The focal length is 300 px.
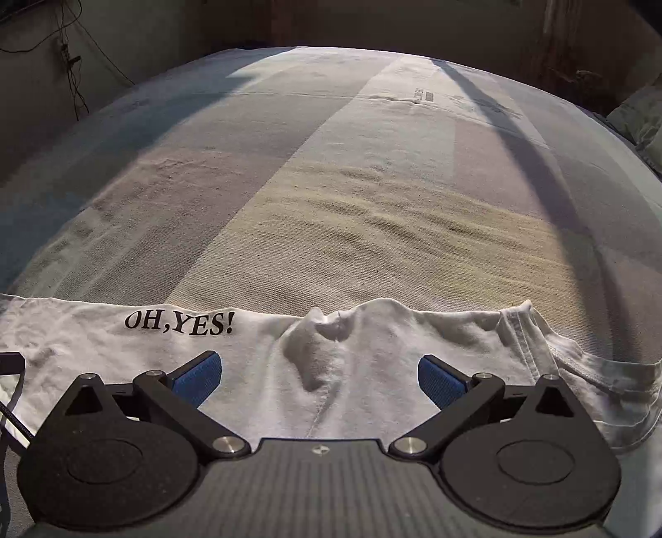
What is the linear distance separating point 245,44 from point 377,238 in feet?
7.392

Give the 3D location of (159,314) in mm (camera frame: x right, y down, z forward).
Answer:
(-110, 20, 193)

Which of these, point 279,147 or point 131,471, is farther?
point 279,147

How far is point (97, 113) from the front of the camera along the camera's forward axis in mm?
634

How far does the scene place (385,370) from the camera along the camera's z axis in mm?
169

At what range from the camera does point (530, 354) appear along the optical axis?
6.48 inches

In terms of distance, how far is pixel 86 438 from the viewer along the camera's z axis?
47 mm

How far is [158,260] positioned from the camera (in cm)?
23.1

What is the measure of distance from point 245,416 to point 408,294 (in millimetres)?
131

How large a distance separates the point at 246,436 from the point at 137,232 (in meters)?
0.219

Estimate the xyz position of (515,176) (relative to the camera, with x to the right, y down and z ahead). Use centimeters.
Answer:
(23.3, -12.9, 29.7)

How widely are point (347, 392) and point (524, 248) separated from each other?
200mm

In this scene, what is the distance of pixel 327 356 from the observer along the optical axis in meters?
0.170

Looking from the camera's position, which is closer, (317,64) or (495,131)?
(495,131)

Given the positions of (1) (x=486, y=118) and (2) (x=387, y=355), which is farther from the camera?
(1) (x=486, y=118)

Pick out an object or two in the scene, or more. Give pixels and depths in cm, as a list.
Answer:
- T-shirt [372,352]: 17.4 cm

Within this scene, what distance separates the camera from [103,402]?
0.063 metres

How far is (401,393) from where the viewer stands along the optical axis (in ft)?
0.529
